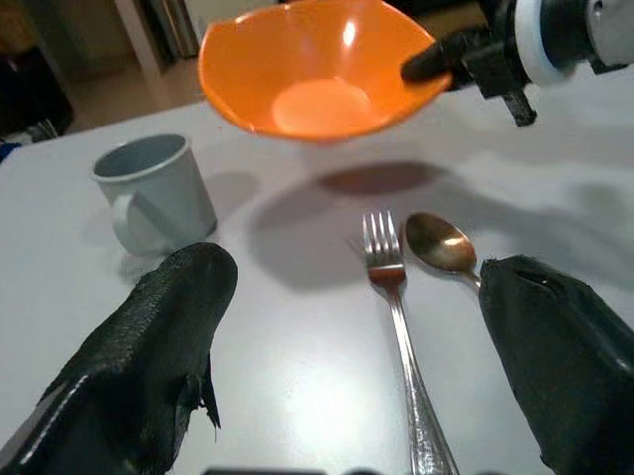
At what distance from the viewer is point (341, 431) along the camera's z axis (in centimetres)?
20.4

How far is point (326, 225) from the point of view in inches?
13.30

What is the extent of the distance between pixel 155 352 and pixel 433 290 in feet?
0.730

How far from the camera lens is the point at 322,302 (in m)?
0.272

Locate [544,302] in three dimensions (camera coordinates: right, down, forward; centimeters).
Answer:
(4.1, 1.1, 7.4)

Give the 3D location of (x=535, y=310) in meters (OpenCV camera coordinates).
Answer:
(0.041, 0.013, 0.077)

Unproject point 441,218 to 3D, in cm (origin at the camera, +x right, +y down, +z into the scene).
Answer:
(9.4, -1.7, 31.6)

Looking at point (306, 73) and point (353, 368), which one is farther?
point (306, 73)

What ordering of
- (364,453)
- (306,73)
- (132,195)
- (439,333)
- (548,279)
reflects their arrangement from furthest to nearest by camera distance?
(306,73), (132,195), (439,333), (364,453), (548,279)

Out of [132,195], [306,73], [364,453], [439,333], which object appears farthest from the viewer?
[306,73]

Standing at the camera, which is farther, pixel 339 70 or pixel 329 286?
pixel 339 70

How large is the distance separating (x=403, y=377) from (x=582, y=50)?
0.646ft

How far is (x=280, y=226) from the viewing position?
348 mm

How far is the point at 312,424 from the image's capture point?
0.688ft

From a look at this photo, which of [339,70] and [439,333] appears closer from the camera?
[439,333]

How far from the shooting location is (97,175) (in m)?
0.306

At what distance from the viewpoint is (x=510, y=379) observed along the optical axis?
8.7 centimetres

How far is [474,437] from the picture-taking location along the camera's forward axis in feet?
0.621

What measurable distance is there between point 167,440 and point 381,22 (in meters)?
0.358

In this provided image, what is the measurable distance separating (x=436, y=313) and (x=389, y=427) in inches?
3.04

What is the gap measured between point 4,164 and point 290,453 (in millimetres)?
619

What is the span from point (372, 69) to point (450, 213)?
0.140 meters

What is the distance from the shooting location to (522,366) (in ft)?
0.265
